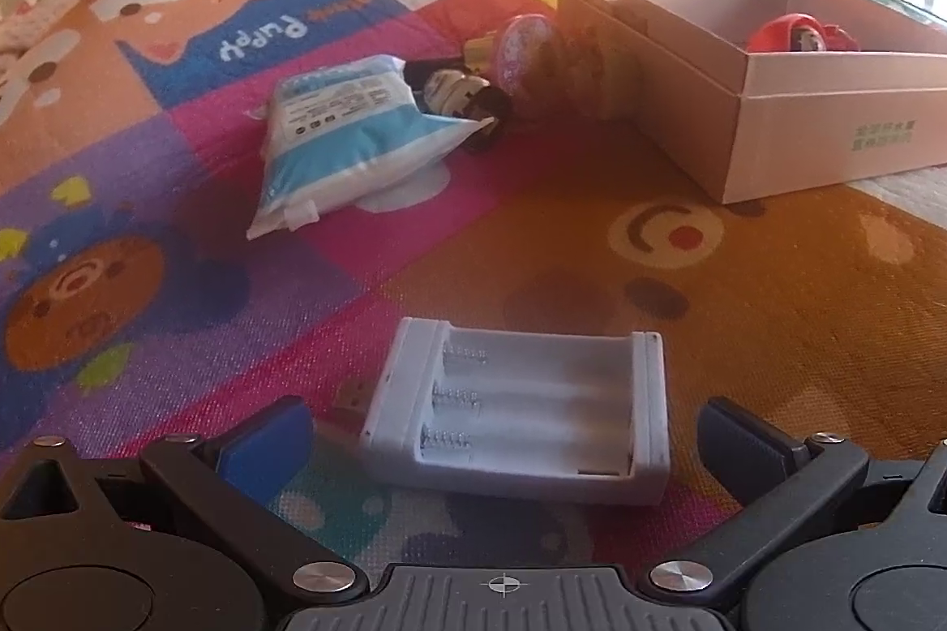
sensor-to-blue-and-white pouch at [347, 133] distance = 22.5 centimeters.
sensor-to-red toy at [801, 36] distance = 30.9 centimeters.
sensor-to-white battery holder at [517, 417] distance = 15.7 centimeters.
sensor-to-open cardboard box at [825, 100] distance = 22.6 centimeters.
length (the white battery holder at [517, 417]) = 7.5 centimeters.
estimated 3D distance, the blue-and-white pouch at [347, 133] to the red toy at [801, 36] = 26.3 centimeters.
